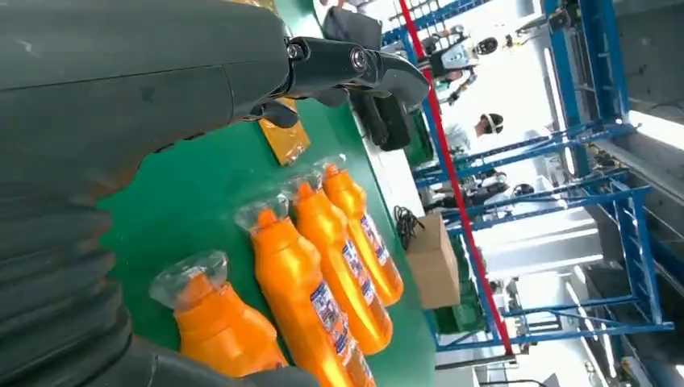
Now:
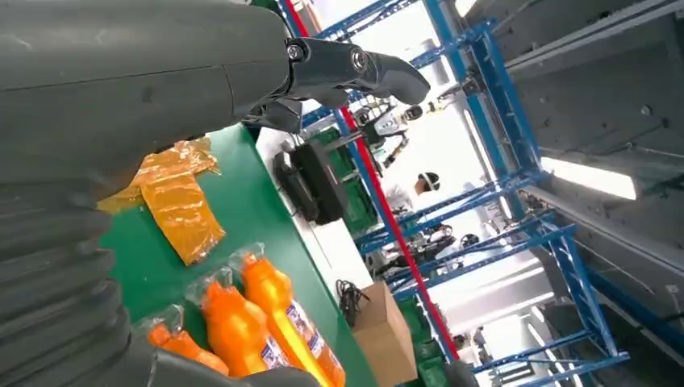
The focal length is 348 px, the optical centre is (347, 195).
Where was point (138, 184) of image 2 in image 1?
hidden
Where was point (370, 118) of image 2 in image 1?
[437, 49]
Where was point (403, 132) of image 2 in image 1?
[472, 67]
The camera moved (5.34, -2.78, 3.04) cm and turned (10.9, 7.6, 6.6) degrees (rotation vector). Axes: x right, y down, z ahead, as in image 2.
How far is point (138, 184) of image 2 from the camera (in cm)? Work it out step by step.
In image 1: hidden, so can't triangulate
Estimated depth ≈ 44.7 cm
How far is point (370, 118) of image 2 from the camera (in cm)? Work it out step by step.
In image 1: (437, 49)
Lens distortion: small
With the camera's turn undone = (437, 49) rotated by (-10.9, -7.6, -6.6) degrees = (373, 118)
Parallax in x = 373 − 370 = 3 px, too small to triangulate
Estimated depth ≈ 405.6 cm
